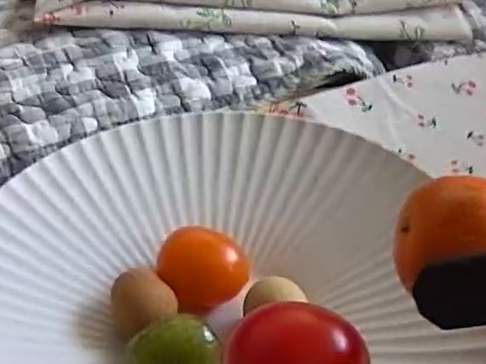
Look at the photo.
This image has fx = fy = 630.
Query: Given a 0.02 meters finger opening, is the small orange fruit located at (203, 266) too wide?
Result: yes
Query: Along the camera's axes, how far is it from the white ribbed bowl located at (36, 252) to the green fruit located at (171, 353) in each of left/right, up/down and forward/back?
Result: right by 0.065 meters, down by 0.034 meters, back by 0.033 meters
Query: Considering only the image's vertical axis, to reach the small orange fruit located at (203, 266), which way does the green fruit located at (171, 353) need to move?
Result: up
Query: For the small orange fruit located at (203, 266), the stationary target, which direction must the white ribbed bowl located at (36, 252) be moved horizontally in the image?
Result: right
